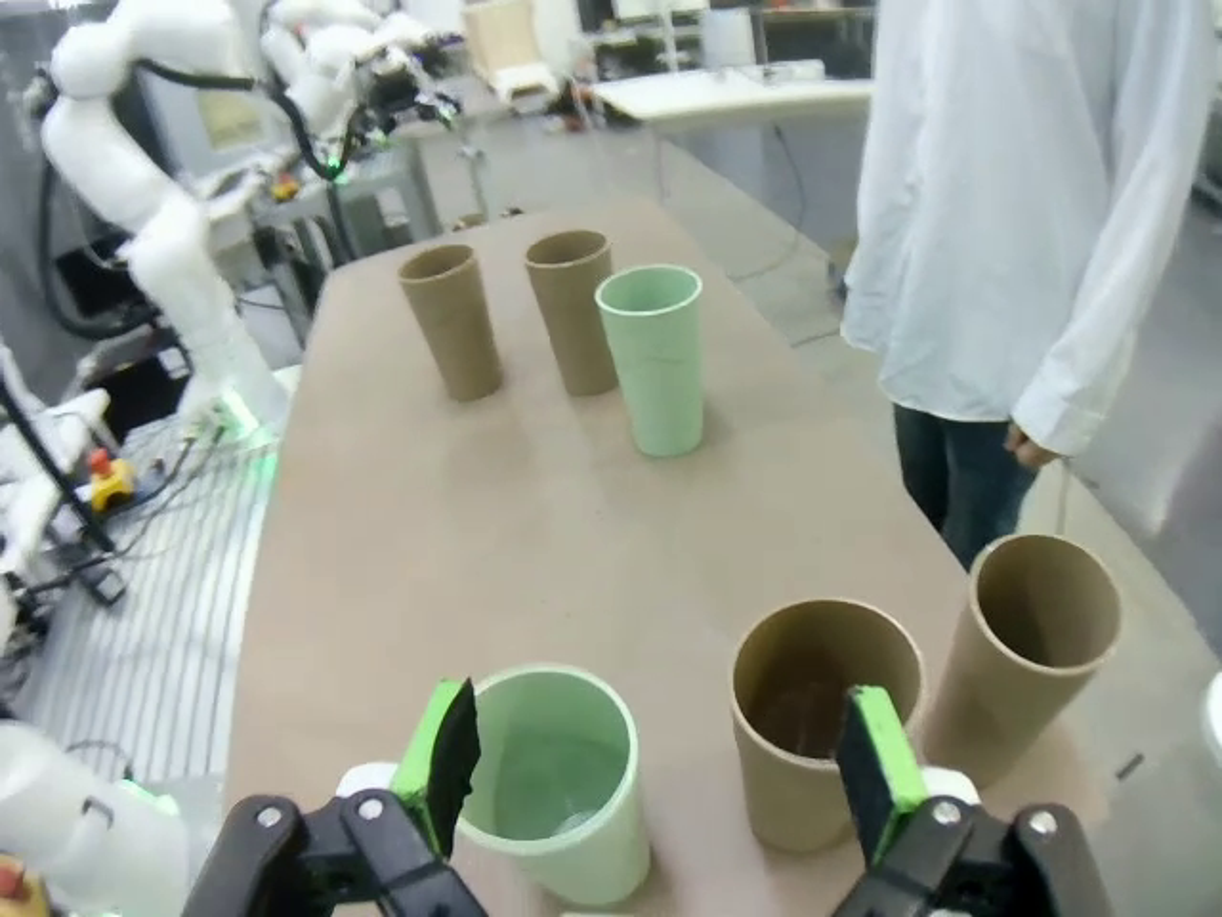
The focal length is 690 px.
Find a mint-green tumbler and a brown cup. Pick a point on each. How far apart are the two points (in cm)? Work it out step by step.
Mint-green tumbler: at (638, 325), depth: about 53.5 cm
Brown cup: at (443, 287), depth: about 65.7 cm
Gap across the image: about 20.3 cm
Depth gap = 65.7 - 53.5 = 12.2 cm
Total distance = sqrt(gap across the image^2 + depth gap^2) = sqrt(20.3^2 + 12.2^2) = 23.7 cm
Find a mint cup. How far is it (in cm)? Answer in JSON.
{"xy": [554, 803], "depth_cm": 37.6}
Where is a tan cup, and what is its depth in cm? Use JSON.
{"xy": [1037, 631], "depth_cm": 33.3}
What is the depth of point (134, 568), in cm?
85.4
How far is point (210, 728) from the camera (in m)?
0.639
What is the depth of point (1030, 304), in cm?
62.2
